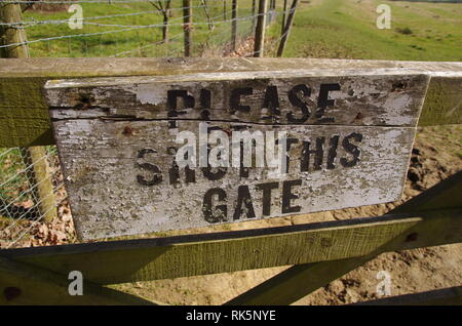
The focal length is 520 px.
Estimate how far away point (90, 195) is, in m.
0.606
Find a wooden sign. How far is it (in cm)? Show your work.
Location: (261, 104)
Endpoints: (61, 159), (415, 131)
Size in pixels = √((415 - 61)² + (159 - 131)²) = 355 px
True size ≈ 42.0 cm
Distance from the camera = focal length × true size / size in pixels = 520 × 42.0 / 355 = 61.5 cm
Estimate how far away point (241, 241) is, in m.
0.701
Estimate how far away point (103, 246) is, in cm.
66.8
